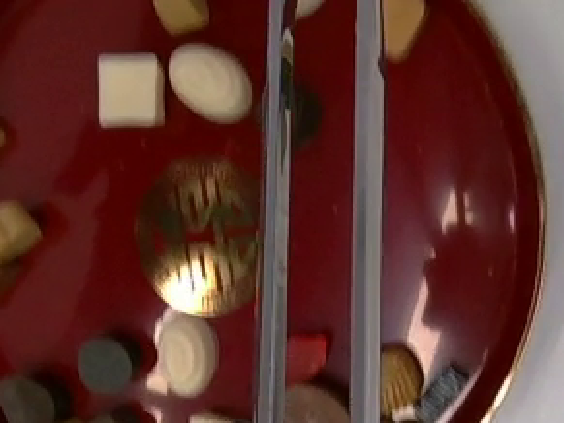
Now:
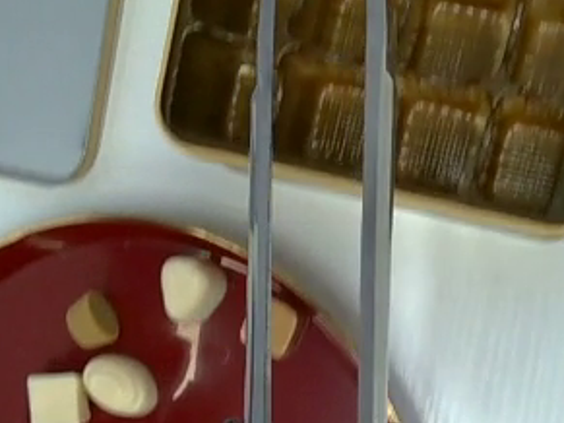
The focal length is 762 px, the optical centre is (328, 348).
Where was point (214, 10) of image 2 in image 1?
out of view
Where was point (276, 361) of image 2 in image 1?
[389, 62]
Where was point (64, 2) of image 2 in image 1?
out of view
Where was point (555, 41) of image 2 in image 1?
out of view
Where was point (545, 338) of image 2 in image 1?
out of view
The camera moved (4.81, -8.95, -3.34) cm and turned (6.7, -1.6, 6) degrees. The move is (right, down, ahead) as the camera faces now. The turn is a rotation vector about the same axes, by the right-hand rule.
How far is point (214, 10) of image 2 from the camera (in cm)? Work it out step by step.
In image 1: out of view, so can't triangulate
Depth ≈ 31.2 cm
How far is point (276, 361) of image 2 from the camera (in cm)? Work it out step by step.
In image 1: (389, 62)
Lens distortion: small
Without the rotation = (389, 62) rotated by (-6.7, 1.6, -6) degrees = (383, 154)
Shift in y = 154 - 361 = -207 px
Pixels from centre = 154 - 348 = -194 px
Depth = (focal length · move down - pixels from centre · move ahead) / shift = (762 · (-8.95) - (-194) · (-3.34)) / (-207) = (-6819.9 - 647.96) / (-207) = -7467.86 / (-207) = 36.1 cm
